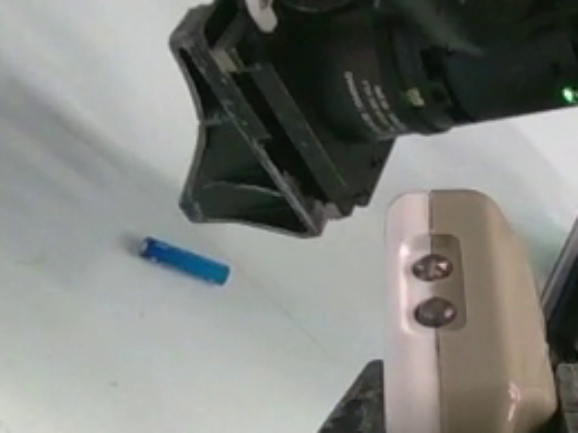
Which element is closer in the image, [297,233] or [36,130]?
[297,233]

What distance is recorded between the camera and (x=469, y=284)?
12.2 cm

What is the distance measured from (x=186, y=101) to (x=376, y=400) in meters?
0.419

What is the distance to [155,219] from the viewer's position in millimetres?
495

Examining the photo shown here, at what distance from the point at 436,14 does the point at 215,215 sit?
0.185m

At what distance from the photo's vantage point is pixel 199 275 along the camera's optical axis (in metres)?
0.492

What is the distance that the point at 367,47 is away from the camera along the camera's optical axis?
352 millimetres

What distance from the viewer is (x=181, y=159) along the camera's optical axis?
0.516 m

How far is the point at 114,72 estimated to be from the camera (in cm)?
51.5

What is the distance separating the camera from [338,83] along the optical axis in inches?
14.19

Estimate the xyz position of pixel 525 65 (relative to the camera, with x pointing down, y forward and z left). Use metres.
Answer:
(-0.051, 0.319, -0.080)

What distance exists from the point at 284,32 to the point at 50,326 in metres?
0.178

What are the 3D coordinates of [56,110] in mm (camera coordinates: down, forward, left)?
(-50, 490, 106)

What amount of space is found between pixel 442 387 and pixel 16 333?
354 millimetres

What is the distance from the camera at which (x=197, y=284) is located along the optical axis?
19.41 inches

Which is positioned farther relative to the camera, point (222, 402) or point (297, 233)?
point (222, 402)

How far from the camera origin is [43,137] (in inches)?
18.96

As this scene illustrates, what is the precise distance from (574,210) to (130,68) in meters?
0.328

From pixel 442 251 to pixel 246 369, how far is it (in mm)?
372

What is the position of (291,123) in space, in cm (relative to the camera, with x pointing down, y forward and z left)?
(-3.4, 36.5, -0.3)
